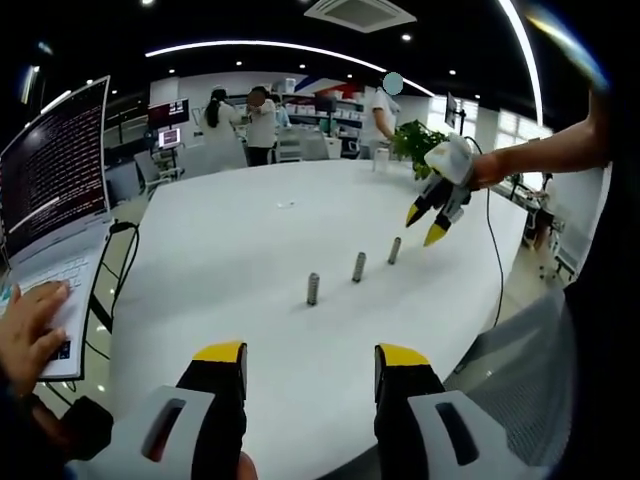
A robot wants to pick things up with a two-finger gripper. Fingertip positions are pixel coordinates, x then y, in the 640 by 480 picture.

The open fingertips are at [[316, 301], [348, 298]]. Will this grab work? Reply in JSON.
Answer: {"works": false, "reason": "misses"}

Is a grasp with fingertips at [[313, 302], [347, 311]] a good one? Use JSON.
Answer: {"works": false, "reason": "misses"}

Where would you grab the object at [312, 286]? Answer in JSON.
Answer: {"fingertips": [[297, 292], [328, 290]]}

